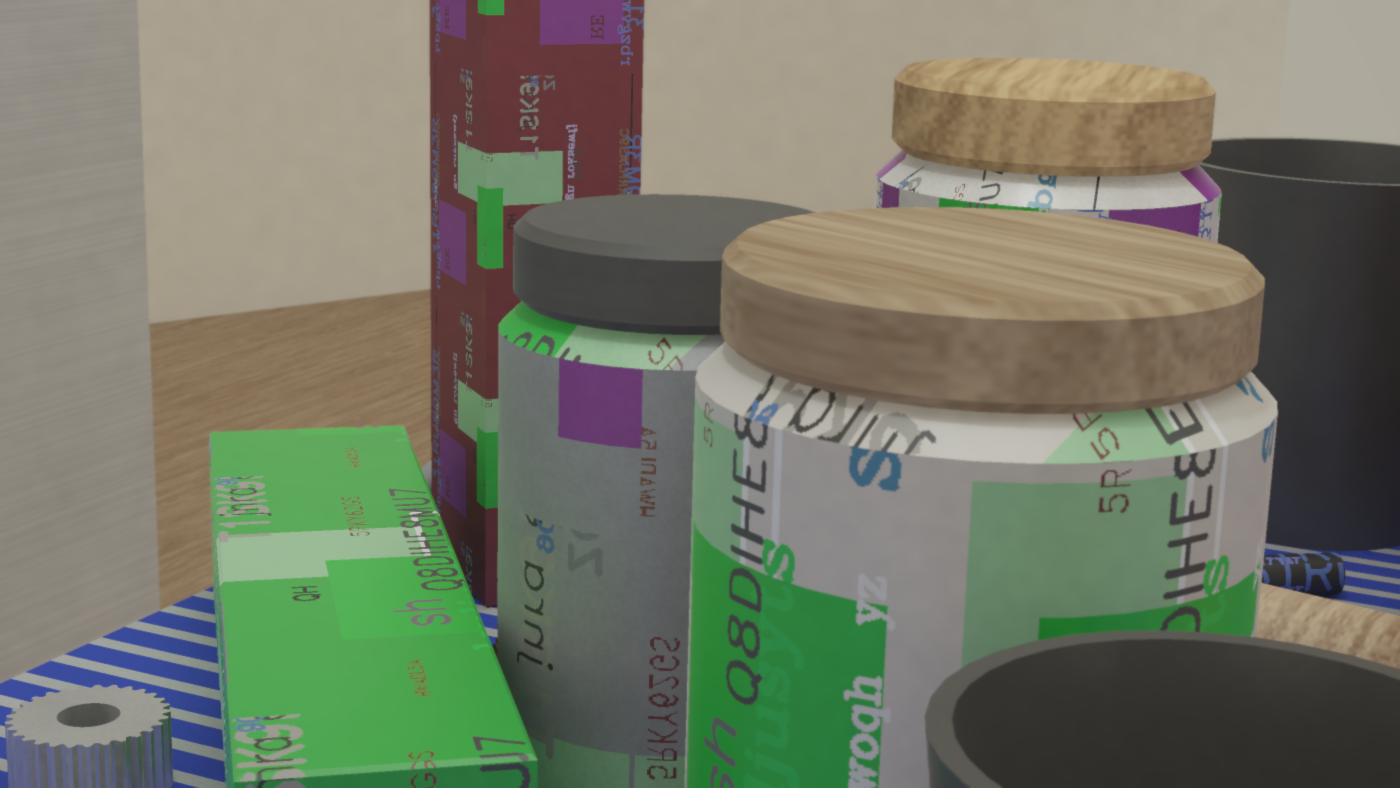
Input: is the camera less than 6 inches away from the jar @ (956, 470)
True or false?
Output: False
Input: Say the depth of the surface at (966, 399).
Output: 11.0 inches
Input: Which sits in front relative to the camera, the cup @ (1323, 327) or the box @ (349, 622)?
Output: The box
